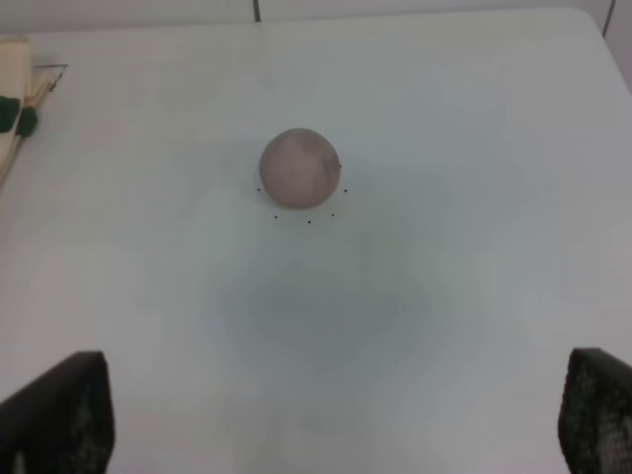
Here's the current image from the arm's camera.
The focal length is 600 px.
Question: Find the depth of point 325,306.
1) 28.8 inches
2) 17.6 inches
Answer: 2

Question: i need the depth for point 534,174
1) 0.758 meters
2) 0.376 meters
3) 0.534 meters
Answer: 3

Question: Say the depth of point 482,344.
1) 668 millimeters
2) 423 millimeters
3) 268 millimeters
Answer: 2

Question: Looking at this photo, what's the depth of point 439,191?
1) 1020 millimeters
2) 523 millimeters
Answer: 2

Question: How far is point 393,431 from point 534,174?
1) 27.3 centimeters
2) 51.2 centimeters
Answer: 1

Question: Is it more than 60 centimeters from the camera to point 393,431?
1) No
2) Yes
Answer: 1

